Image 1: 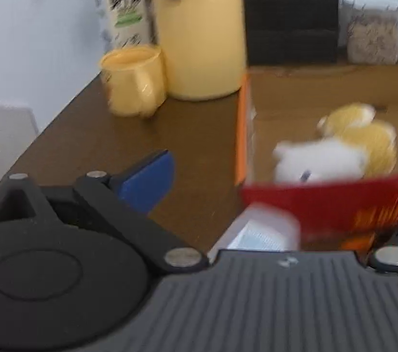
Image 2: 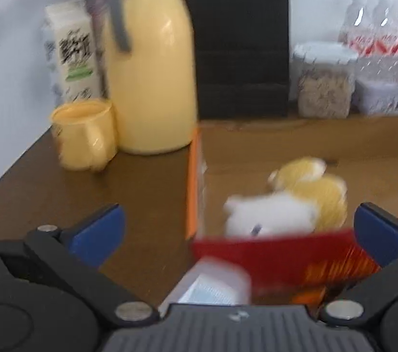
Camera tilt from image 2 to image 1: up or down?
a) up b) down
b)
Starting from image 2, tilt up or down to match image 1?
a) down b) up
a)
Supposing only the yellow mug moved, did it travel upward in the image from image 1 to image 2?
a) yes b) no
b)
